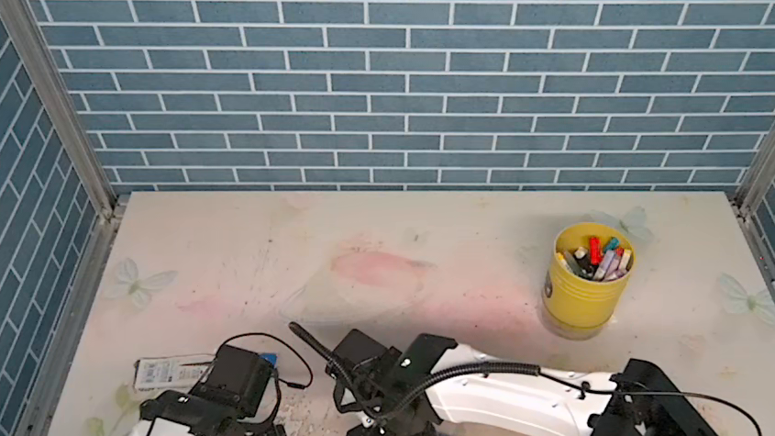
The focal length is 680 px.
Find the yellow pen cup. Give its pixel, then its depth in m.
(591, 264), 1.000 m
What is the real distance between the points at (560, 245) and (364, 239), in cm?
35.9
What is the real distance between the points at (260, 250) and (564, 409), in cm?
72.4
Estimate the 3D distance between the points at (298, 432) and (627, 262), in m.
0.524
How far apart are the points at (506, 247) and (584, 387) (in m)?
0.627
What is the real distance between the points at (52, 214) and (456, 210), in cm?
67.9
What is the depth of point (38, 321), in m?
1.061
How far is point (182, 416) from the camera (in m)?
0.612
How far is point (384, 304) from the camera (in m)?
1.085
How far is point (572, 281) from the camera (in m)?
0.938
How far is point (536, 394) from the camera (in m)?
0.581
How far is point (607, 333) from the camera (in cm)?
104.7
